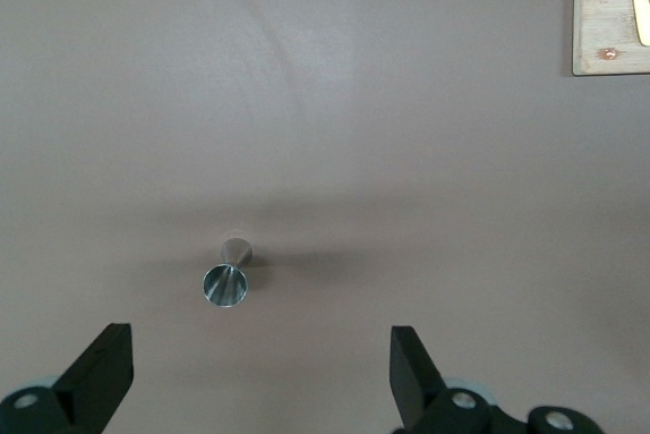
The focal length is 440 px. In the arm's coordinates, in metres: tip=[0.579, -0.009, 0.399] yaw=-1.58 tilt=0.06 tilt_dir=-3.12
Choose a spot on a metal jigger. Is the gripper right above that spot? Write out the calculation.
Metal jigger: at (225, 281)
Going straight down, the gripper lands at: (283, 169)
Error right in the image ≈ -0.064 m
Error up in the image ≈ -0.108 m
Image right, in the arm's axes = (cos(yaw), sin(yaw)) = (cos(-1.58), sin(-1.58)) = (-0.009, -1.000)
Image up, in the arm's axes = (-sin(yaw), cos(yaw)) = (1.000, -0.009)
Move = error right × image right + error up × image up = -0.064 × (-0.009, -1.000) + (-0.108) × (1.000, -0.009) = (-0.107, 0.065) m
New position = tip + move = (0.579, -0.009) + (-0.107, 0.065) = (0.472, 0.056) m
Length of the move = √((-0.107)² + 0.065²) = 0.125 m
Lined up (within 0.02 m)? 0.125 ≥ 0.02, so no
